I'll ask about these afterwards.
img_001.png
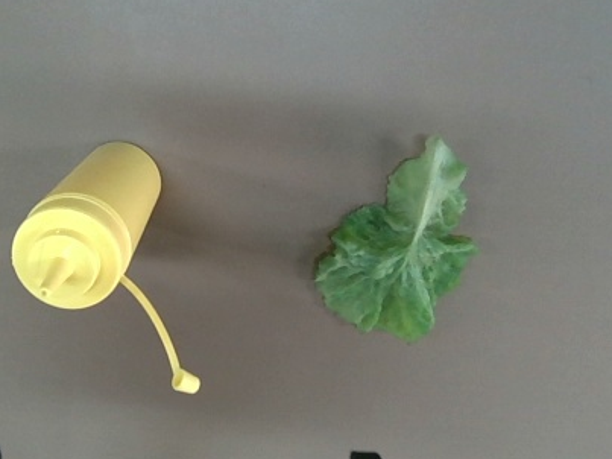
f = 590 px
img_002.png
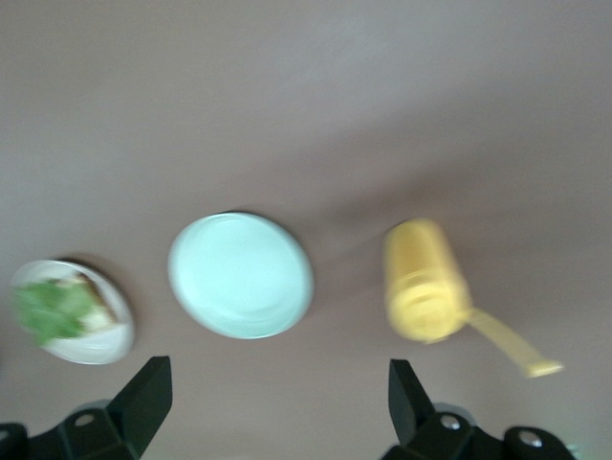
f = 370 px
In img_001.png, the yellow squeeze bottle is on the left.
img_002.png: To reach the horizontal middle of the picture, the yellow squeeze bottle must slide left.
